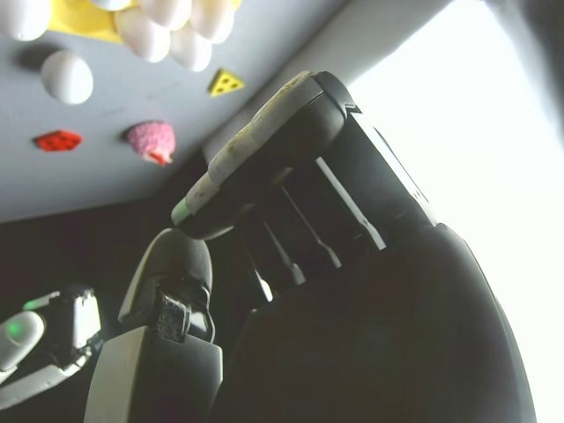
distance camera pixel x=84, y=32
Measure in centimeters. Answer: 22.3 centimeters.
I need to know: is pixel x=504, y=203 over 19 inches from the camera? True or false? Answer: False.
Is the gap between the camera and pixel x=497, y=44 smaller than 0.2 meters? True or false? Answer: False.
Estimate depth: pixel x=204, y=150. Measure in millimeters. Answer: 611 millimeters.
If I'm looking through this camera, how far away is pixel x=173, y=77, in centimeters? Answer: 36.1 centimeters.
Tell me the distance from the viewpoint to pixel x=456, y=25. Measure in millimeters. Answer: 282 millimeters.
